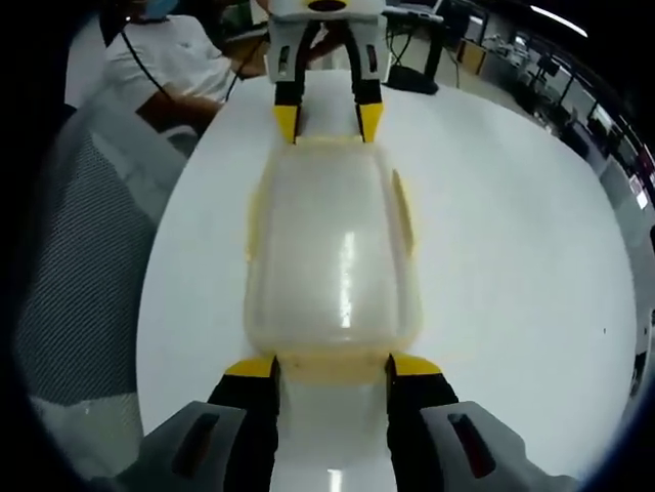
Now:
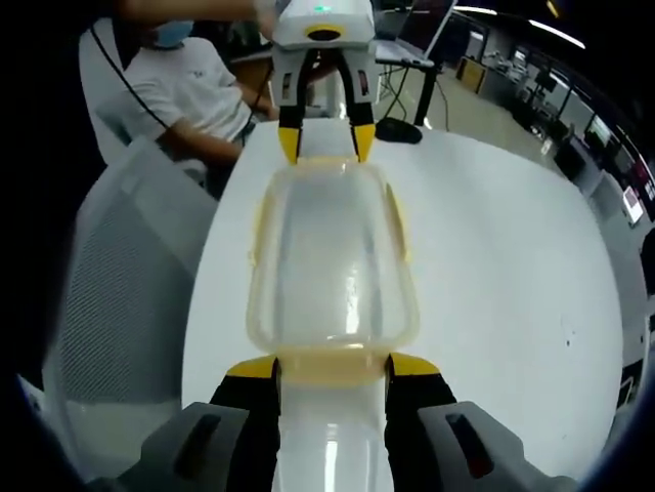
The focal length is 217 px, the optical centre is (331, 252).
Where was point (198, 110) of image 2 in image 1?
[185, 76]
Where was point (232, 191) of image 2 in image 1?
[208, 142]
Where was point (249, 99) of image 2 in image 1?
[235, 67]
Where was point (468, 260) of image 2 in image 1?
[509, 222]
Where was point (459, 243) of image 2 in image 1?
[496, 200]
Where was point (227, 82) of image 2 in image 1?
[214, 55]
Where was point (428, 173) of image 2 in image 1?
[448, 123]
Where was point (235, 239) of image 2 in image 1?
[204, 194]
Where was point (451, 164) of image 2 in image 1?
[471, 119]
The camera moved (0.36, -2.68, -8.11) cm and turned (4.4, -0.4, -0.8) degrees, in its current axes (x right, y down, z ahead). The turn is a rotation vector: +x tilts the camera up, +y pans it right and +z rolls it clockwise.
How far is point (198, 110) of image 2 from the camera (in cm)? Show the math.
In image 1: (185, 76)
Lens distortion: too large to triangulate
Depth by eye ~ 48.1 cm
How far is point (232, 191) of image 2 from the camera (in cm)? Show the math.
In image 1: (208, 142)
Lens distortion: too large to triangulate
Depth by eye ~ 30.8 cm
